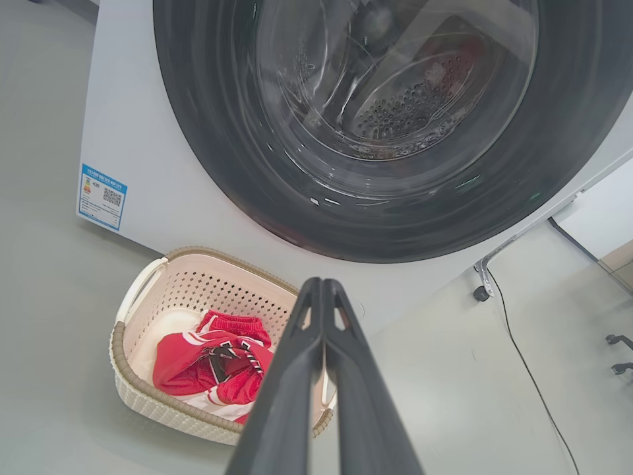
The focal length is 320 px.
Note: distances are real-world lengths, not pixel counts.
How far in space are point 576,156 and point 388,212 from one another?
0.20m

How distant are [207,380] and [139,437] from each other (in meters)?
0.12

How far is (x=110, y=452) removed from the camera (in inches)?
14.64

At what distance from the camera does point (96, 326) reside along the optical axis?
427mm

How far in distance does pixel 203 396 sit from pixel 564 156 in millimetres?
490

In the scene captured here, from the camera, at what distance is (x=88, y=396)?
38.6 centimetres

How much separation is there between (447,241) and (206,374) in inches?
13.85

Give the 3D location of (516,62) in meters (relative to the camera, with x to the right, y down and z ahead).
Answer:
(0.211, -0.184, 0.337)

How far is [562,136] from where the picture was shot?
0.33m

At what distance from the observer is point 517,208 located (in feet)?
1.19

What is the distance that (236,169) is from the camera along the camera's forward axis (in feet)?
1.35

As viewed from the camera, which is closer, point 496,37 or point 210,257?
point 496,37

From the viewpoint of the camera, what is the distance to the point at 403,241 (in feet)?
1.36

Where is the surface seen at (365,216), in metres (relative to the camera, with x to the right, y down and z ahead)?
(0.064, -0.028, 0.420)

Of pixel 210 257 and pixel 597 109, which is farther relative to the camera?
pixel 210 257

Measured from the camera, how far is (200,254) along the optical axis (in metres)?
0.47

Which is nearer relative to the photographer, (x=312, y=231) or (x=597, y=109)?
(x=597, y=109)

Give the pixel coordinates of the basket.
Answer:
(206,290)
